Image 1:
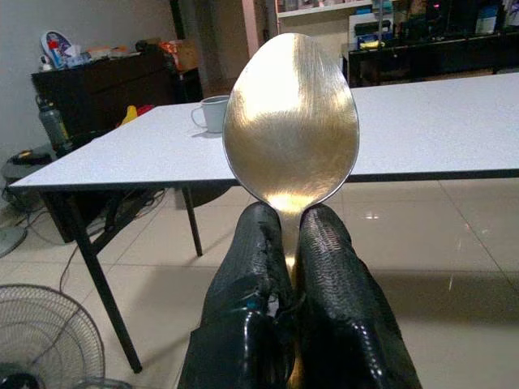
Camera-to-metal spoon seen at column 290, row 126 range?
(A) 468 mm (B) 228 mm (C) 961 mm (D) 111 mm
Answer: D
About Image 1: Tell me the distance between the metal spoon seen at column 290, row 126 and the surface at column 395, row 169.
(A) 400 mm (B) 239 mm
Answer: A
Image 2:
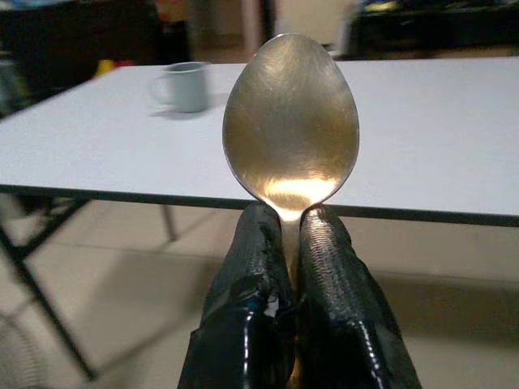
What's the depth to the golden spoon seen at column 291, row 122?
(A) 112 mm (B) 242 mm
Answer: A
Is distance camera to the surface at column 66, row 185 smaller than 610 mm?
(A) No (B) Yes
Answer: B
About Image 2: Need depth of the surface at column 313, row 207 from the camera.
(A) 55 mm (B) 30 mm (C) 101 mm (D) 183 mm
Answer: C
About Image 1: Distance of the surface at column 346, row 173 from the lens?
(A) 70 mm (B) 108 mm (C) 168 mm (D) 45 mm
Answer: B
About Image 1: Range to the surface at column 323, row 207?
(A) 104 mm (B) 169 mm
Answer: A
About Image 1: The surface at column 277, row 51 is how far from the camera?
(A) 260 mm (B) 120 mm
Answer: B
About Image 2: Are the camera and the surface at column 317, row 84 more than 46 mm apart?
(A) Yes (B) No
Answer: A
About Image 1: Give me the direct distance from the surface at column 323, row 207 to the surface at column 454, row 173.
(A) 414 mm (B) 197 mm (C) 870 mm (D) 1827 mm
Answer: A
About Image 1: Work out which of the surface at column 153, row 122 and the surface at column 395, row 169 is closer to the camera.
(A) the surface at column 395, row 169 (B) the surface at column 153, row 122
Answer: A
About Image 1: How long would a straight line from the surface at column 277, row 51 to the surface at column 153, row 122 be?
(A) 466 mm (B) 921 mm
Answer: B
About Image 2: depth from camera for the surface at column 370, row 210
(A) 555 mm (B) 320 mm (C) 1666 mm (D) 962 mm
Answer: B
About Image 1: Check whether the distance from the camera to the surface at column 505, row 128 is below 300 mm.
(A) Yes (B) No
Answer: B
